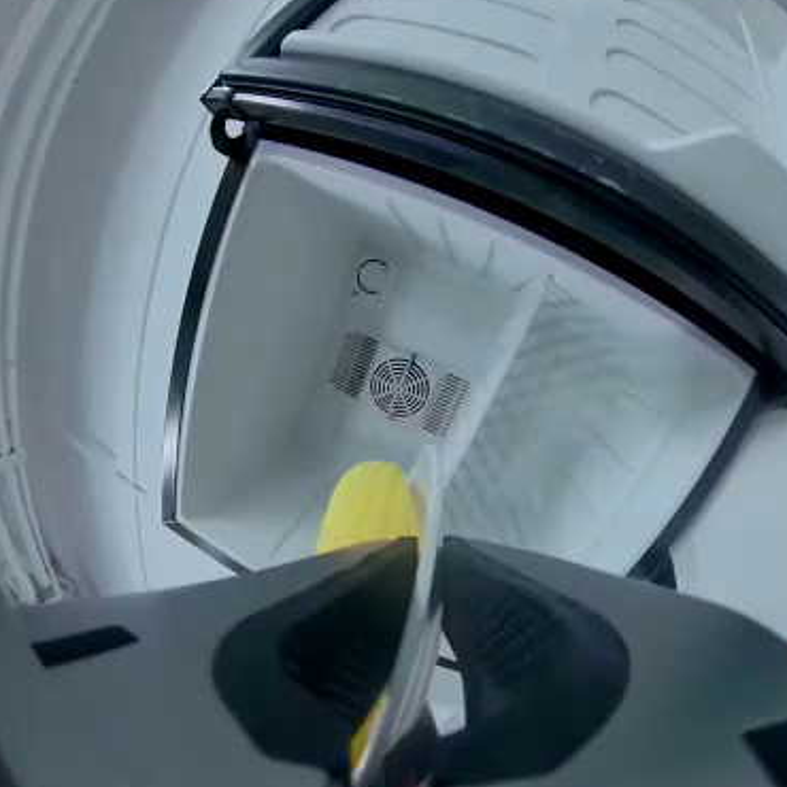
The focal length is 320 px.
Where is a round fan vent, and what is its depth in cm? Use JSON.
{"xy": [400, 390], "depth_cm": 43.0}
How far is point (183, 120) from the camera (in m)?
0.785
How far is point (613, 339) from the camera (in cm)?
34.3
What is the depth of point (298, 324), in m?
0.365
